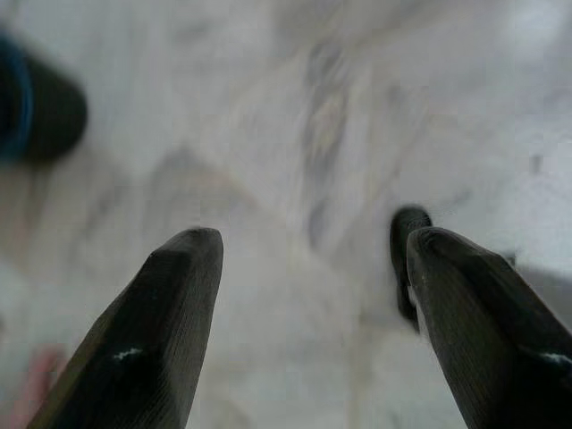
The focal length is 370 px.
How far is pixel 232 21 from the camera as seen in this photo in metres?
0.768

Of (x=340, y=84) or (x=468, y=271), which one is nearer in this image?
(x=468, y=271)

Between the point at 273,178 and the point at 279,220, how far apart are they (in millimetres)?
82

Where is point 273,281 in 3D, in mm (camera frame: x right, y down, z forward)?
(-27, 132, 692)

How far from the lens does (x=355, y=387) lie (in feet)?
2.121

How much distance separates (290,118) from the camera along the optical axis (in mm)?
697

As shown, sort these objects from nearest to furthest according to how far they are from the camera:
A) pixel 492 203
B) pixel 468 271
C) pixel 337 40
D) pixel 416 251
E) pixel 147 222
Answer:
pixel 468 271
pixel 416 251
pixel 492 203
pixel 337 40
pixel 147 222

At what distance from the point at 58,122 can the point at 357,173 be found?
63.7cm

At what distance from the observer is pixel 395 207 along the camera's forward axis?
0.642 m

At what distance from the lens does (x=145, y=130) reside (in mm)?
806

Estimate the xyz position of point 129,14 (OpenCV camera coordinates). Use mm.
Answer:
(-363, -451, 825)

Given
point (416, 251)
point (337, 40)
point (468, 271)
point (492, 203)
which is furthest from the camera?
point (337, 40)

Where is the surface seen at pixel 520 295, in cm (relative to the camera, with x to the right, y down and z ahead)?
(4.1, 1.5, 6.4)

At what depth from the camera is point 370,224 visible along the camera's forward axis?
651 millimetres

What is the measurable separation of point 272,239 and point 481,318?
0.636 meters

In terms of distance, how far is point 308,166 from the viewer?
0.681m

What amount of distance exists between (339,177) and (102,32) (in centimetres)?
65.7

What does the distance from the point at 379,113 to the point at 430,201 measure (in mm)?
183

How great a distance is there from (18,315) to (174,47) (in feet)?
2.421

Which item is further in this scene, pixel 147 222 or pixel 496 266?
pixel 147 222

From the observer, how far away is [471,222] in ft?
2.008

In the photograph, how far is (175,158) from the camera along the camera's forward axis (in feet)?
2.565

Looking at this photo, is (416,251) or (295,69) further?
(295,69)
